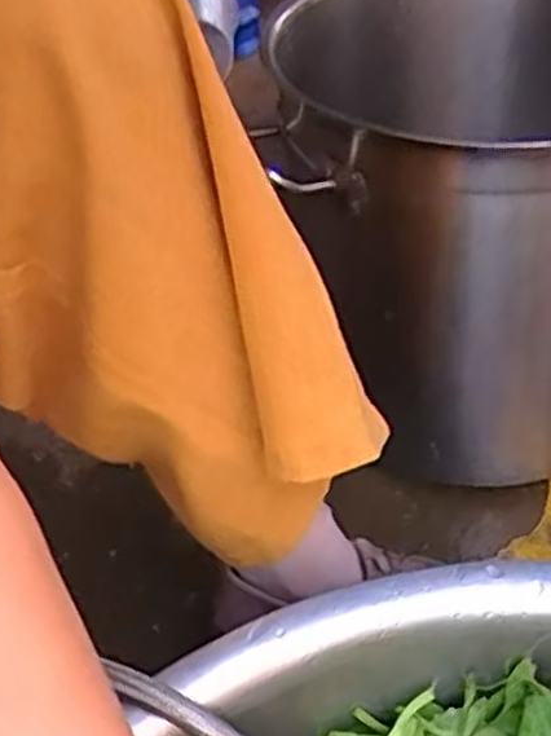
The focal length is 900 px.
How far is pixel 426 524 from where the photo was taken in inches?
27.27

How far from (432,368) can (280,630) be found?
0.24 metres

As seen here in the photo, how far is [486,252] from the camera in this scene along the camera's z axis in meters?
0.58

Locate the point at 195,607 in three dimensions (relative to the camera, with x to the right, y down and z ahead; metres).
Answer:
(-0.058, 0.174, 0.649)

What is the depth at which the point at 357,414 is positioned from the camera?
0.44 m

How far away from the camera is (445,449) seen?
25.97 inches

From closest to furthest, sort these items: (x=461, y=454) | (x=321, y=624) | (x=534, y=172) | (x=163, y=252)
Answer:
1. (x=163, y=252)
2. (x=321, y=624)
3. (x=534, y=172)
4. (x=461, y=454)

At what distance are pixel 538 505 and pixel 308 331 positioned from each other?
34.4cm

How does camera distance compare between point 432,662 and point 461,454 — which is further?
point 461,454

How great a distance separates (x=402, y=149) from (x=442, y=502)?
287mm

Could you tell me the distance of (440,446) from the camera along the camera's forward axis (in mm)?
658

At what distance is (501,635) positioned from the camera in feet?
1.42

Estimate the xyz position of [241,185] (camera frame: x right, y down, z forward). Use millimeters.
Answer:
(-14, -78, 395)

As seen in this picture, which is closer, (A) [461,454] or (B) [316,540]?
(B) [316,540]

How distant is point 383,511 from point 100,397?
357 millimetres

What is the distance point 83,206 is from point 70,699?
0.18 m

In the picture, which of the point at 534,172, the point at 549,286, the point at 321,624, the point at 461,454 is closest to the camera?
the point at 321,624

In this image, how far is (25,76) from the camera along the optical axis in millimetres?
337

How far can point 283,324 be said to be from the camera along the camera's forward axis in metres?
0.41

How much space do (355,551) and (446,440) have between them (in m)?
0.14

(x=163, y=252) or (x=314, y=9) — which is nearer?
(x=163, y=252)

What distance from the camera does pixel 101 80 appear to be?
34.3 cm

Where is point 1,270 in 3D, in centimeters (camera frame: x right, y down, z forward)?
(-10.9, -3.8, 37.2)
